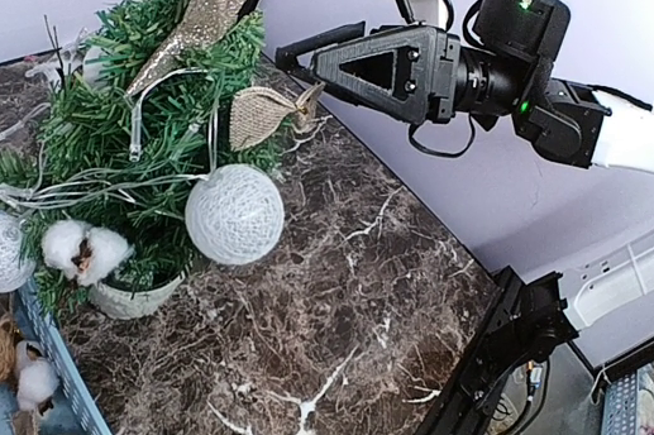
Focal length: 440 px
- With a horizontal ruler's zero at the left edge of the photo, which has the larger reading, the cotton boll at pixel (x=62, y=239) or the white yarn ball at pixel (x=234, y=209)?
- the white yarn ball
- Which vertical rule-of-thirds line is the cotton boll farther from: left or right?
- right
